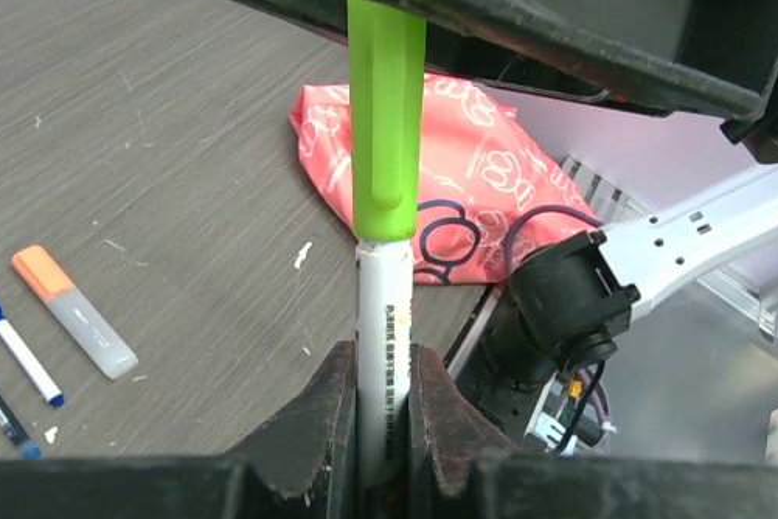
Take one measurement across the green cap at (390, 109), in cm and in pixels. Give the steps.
Physical size ≈ 1.1 cm
Endpoints: (351, 109), (421, 109)
Apparent size = 421 − 351 = 70 px
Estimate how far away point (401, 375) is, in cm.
10.8
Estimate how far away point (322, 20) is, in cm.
10.2
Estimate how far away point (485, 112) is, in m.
0.578
